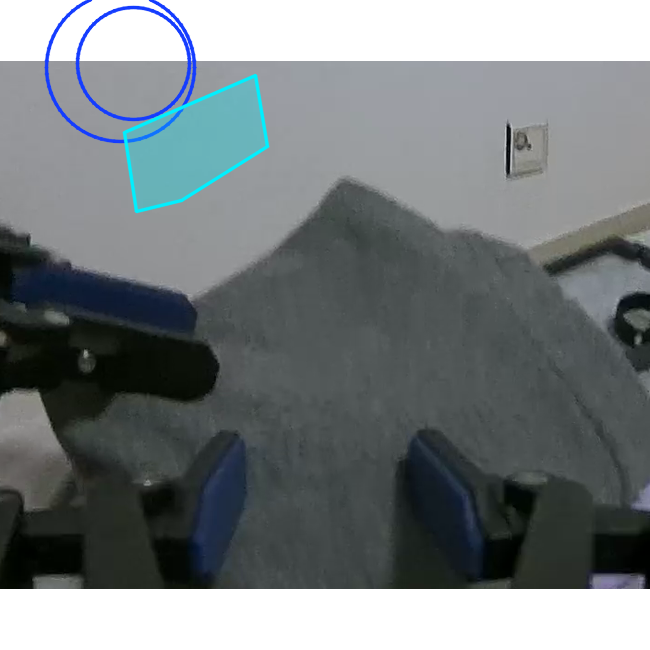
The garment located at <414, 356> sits 6.9 in from the camera.
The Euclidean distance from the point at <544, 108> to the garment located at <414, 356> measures 40.5 in.
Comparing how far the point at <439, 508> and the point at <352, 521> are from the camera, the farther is the point at <352, 521>.
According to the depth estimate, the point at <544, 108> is 42.1 in from the camera.
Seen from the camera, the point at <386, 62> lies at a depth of 36.3 in.
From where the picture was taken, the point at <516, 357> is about 6.8 in away.
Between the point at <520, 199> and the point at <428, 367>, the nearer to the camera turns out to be the point at <428, 367>.
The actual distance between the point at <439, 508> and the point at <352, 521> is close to 1.3 in.
